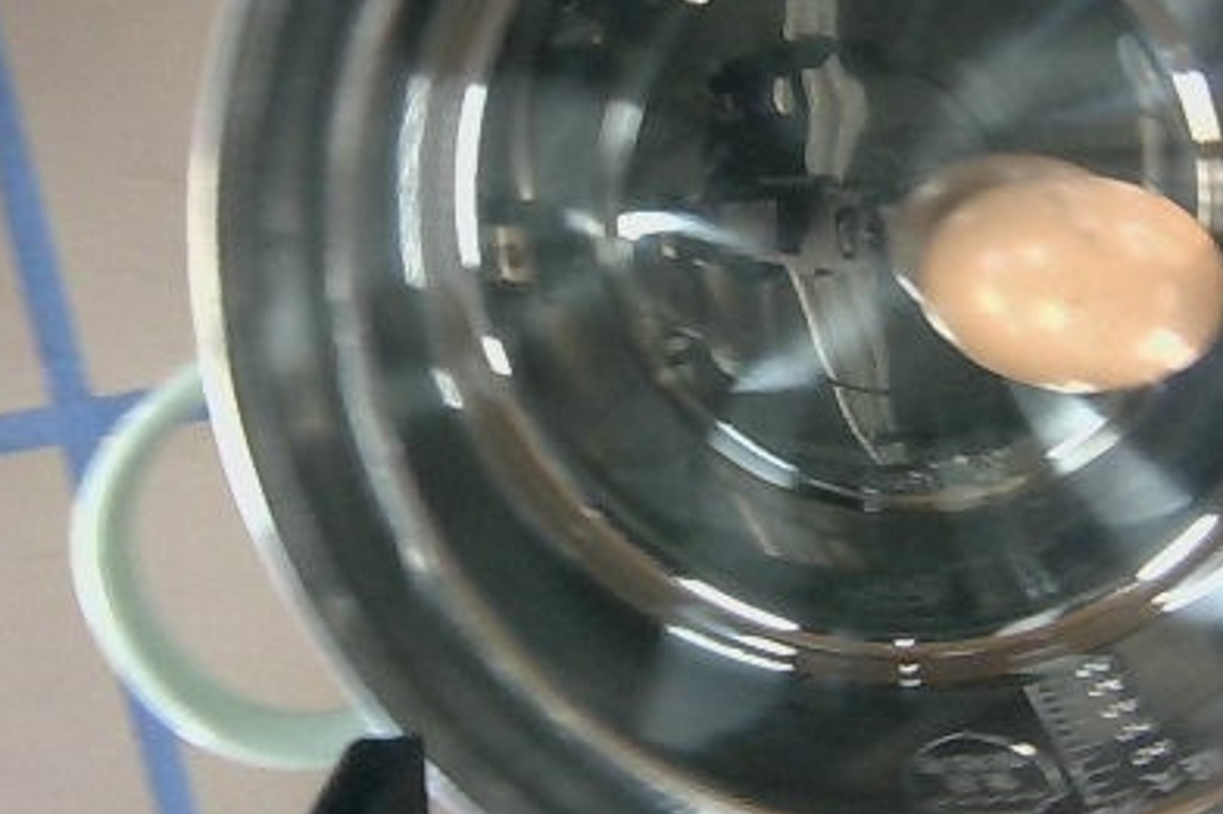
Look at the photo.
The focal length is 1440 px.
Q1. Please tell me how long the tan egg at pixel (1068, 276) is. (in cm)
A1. About 5.8 centimetres

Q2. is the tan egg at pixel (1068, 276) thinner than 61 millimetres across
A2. Yes

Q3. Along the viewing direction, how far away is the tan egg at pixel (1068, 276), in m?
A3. About 0.266 metres

